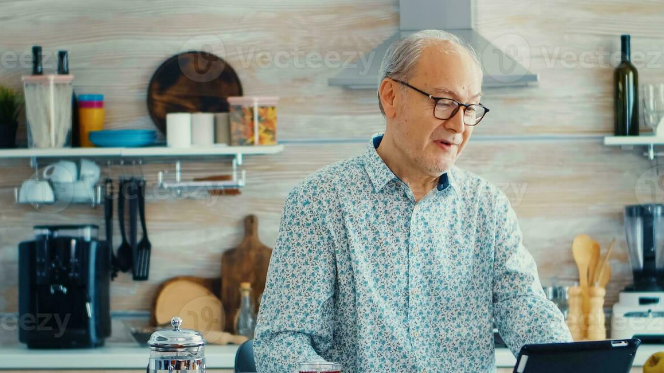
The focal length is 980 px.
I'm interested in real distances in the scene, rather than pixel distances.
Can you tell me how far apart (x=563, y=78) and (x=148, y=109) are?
1571 millimetres

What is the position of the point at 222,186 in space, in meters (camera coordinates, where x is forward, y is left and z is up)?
(3.66, 0.41, 0.00)

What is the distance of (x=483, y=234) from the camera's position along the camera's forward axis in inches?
86.0

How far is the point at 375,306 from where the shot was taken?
2082 mm

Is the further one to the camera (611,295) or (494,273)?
(611,295)

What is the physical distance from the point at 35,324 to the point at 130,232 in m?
0.51

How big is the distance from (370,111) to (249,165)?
0.51 meters

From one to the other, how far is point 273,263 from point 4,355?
163cm

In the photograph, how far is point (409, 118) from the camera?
207 cm

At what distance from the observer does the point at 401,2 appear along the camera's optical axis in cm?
357

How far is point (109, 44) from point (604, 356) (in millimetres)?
2631

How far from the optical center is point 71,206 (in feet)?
12.3

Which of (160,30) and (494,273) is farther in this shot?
(160,30)

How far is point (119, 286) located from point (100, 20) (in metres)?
1.03

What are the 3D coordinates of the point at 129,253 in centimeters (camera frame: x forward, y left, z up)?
(371, 77, -26)

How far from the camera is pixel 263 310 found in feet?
6.67

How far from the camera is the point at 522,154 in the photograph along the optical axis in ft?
12.0

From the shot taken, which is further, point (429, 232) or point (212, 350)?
point (212, 350)

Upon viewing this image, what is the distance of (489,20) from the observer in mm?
3672

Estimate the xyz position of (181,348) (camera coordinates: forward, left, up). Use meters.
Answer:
(1.74, 0.27, -0.29)

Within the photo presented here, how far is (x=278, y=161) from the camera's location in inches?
146
